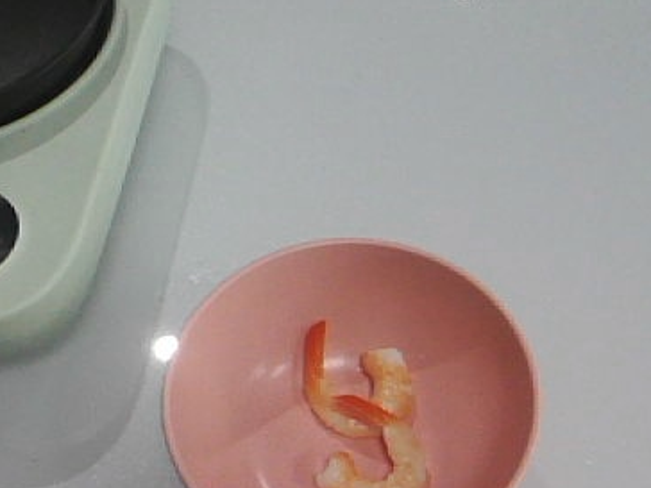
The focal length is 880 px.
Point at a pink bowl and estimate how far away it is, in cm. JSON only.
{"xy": [247, 444], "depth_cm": 35.4}
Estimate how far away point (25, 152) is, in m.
0.378
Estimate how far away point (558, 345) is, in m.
0.394
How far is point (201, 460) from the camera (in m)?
0.320
